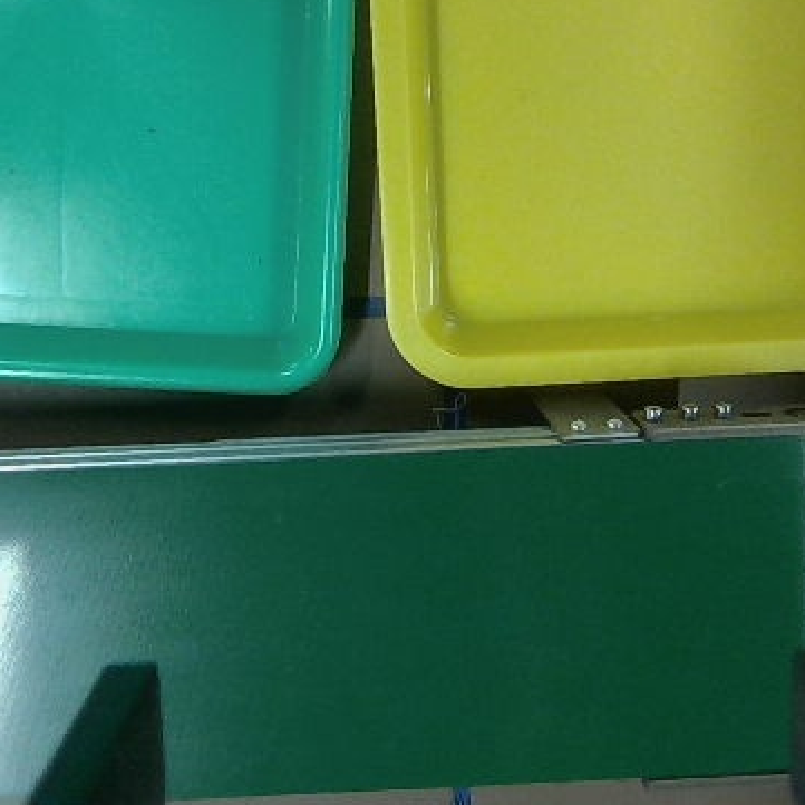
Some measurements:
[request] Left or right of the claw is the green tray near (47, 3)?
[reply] Easy: left.
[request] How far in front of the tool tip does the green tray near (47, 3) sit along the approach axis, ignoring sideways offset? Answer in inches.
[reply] Something like 11.9 in.
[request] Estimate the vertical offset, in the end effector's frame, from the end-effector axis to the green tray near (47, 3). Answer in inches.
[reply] It's 6.1 in up in the gripper's frame.
